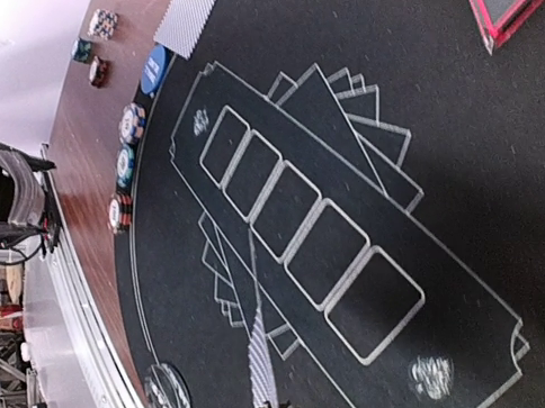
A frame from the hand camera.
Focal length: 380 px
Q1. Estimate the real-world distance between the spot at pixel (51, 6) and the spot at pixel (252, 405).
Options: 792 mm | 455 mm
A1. 792 mm

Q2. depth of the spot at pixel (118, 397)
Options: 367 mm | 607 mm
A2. 367 mm

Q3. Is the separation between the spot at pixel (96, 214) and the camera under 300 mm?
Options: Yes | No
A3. No

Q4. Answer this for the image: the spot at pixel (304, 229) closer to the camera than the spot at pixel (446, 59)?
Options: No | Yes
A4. No

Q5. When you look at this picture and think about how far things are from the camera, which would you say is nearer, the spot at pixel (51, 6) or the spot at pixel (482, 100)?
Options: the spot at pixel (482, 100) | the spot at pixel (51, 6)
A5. the spot at pixel (482, 100)

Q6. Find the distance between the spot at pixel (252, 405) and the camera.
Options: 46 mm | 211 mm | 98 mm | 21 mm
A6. 211 mm

